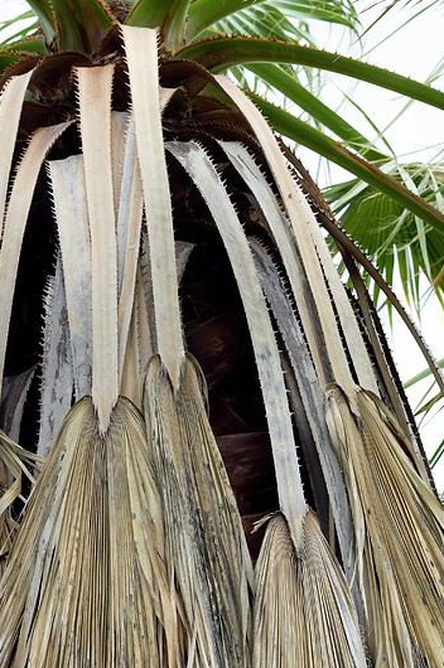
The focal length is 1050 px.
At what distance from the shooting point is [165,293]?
1.49m

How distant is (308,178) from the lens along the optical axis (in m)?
1.97

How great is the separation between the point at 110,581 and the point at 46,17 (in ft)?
3.97

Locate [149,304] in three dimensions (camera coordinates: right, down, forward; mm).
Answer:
(-112, -45, 1625)

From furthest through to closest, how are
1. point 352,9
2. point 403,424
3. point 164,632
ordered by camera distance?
point 352,9 → point 403,424 → point 164,632

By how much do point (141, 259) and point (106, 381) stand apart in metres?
0.34

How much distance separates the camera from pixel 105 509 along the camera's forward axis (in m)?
1.31

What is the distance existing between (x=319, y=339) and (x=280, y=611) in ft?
1.58

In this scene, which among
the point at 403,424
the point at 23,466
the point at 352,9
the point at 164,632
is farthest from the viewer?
the point at 352,9

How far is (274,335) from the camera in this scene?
163 cm

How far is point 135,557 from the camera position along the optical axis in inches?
49.5

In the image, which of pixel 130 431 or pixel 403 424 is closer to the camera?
pixel 130 431

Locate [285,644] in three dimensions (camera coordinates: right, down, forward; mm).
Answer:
(77, 375, 1255)

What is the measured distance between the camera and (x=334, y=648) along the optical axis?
124 cm

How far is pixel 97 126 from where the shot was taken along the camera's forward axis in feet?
5.51

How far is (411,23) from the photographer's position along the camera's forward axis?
2107 millimetres

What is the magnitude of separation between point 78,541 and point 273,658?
0.90 feet

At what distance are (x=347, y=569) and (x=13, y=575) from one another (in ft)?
1.47

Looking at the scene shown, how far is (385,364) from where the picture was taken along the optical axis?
185cm

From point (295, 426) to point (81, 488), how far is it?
1.47ft

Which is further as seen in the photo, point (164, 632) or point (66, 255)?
point (66, 255)

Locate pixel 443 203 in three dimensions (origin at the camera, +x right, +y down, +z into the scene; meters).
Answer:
(0.58, -0.34, 2.83)

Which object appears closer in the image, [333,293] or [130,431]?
[130,431]
